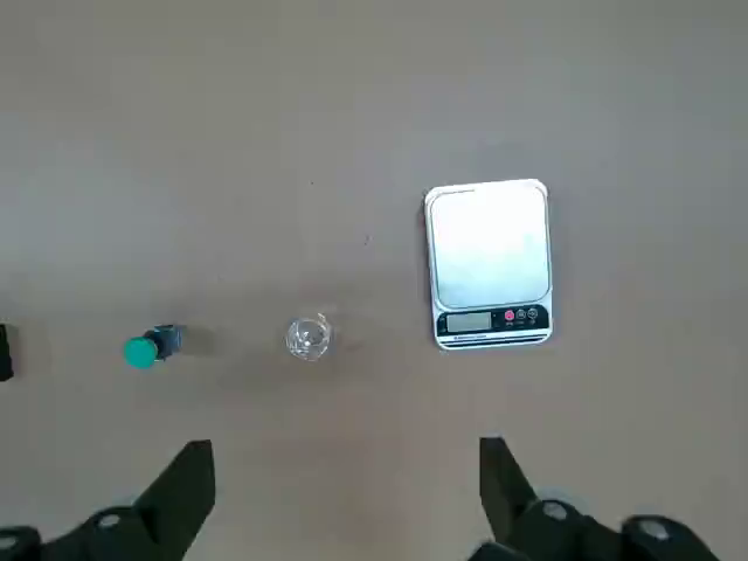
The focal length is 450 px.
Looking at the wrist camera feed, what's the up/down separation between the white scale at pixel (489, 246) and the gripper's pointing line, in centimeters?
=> 5 cm up
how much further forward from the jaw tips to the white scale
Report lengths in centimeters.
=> Approx. 39 cm
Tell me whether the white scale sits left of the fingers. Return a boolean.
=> False
